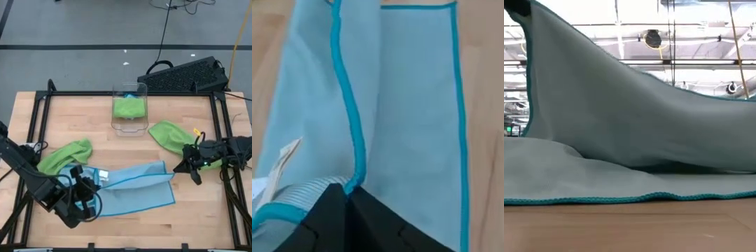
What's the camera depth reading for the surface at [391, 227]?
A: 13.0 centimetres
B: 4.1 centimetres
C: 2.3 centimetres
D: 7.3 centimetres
D
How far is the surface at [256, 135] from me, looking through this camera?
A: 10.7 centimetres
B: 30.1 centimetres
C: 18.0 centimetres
B
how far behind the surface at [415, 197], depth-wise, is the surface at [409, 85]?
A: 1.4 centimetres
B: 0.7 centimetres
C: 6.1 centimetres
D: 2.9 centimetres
C
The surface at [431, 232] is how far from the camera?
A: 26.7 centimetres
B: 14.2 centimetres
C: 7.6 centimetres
A
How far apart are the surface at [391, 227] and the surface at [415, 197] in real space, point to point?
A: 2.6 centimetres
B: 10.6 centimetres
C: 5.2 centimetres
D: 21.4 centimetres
D
